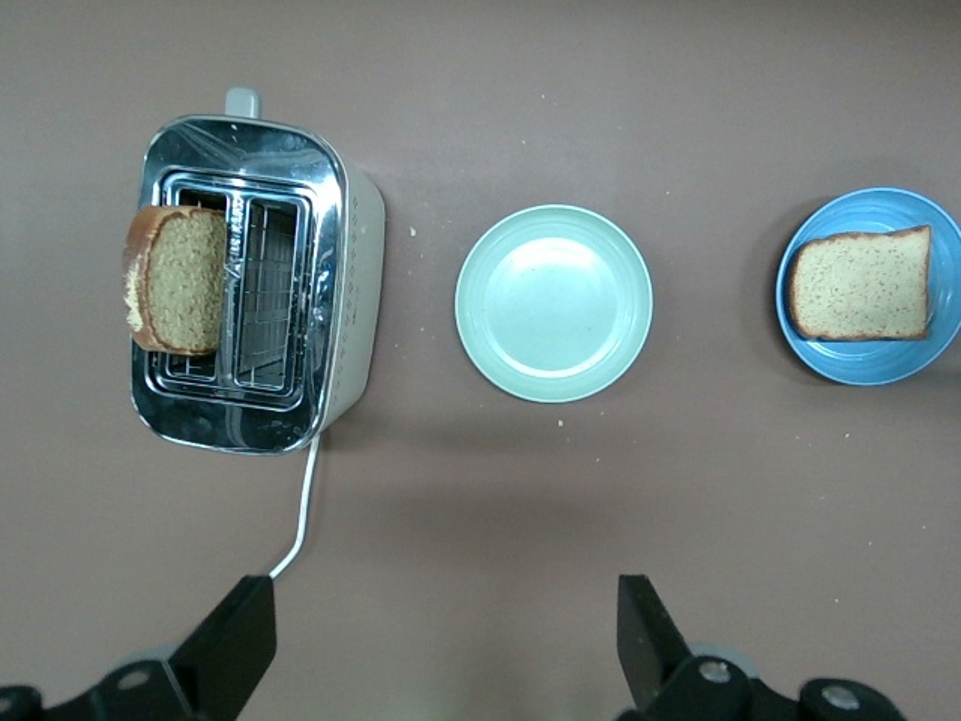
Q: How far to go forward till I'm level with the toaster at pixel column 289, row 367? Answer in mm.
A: About 278 millimetres
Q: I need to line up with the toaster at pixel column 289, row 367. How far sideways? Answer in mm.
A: 138 millimetres to the left
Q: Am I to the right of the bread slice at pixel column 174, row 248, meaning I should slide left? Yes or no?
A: Yes
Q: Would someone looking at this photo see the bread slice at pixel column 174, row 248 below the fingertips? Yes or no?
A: No
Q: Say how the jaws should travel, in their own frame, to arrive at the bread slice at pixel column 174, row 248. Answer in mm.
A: 203 millimetres to the left, 123 millimetres up, 243 millimetres forward
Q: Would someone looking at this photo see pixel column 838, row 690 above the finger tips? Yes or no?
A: No
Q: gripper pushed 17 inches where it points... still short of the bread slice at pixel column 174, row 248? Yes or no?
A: No
